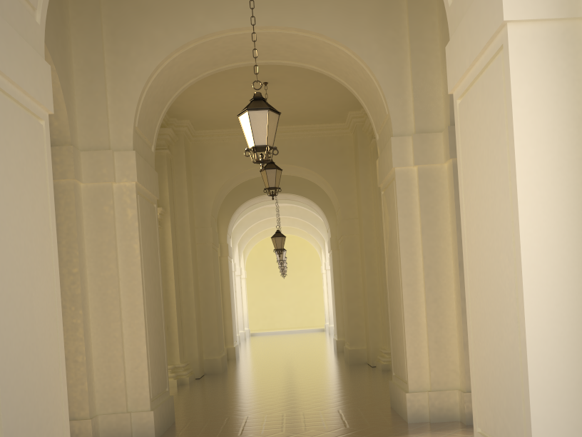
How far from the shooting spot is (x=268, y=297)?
1714 inches

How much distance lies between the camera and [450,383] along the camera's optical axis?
330 inches

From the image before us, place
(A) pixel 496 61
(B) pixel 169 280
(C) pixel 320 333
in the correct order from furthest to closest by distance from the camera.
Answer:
(C) pixel 320 333 > (B) pixel 169 280 > (A) pixel 496 61

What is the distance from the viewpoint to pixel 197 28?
9135 millimetres

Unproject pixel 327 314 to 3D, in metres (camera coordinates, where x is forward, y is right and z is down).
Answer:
(37.95, 2.21, 5.88)

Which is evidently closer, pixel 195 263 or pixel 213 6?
pixel 213 6

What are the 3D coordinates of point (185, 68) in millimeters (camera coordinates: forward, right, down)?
(9825, -1562, -2195)

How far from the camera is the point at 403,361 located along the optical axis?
880 cm

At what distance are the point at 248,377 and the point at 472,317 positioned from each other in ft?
35.5

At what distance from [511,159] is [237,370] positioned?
45.7 feet

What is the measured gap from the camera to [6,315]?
446 centimetres

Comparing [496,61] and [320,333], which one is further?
[320,333]

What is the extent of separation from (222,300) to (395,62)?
45.7ft

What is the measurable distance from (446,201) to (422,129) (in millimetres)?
1050

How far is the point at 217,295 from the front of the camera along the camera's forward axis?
17525mm

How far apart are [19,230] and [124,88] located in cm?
455

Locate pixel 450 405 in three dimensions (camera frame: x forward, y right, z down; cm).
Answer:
(829, 220, 257)

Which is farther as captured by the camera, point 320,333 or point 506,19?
point 320,333

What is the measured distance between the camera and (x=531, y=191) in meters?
4.27

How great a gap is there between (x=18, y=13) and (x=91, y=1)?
3.98 metres

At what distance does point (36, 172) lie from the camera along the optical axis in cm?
534

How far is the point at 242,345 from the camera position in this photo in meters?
28.9

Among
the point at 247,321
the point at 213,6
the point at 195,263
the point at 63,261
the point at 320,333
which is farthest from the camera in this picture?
the point at 247,321
